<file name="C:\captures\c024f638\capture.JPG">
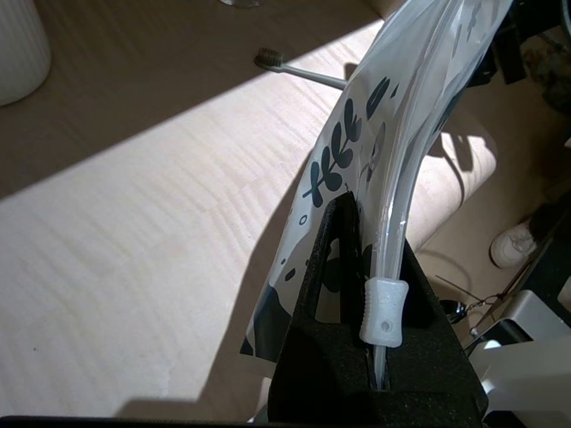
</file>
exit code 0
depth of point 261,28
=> 37.0 centimetres
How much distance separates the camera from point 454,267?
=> 125.0 centimetres
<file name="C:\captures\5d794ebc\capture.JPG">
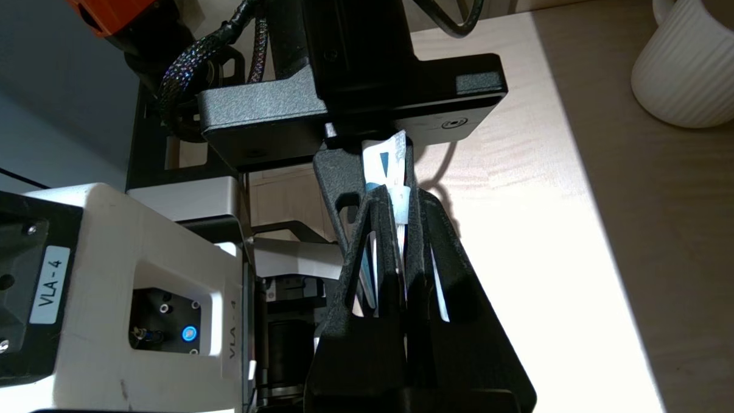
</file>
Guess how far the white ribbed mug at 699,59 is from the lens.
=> 27.7 centimetres
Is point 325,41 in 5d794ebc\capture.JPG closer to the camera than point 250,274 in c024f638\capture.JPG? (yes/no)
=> yes
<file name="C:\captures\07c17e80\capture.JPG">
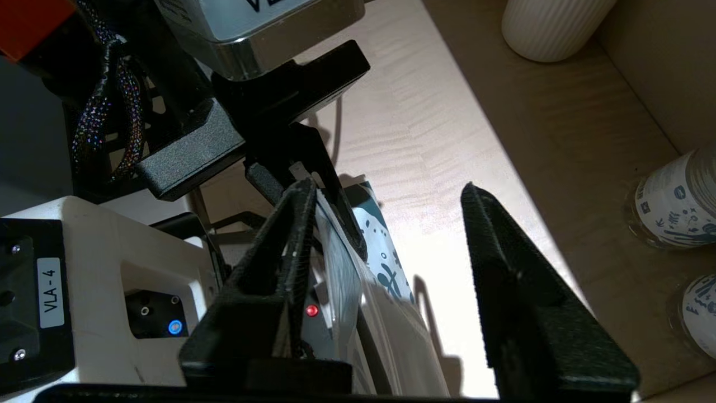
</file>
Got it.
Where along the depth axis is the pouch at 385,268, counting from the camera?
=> 20.5 centimetres
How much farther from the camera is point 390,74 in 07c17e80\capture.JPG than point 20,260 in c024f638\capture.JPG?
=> 14.7 centimetres
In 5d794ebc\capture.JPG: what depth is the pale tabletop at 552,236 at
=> 31.1 centimetres
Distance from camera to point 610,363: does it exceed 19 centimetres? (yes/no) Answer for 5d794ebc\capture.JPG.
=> yes
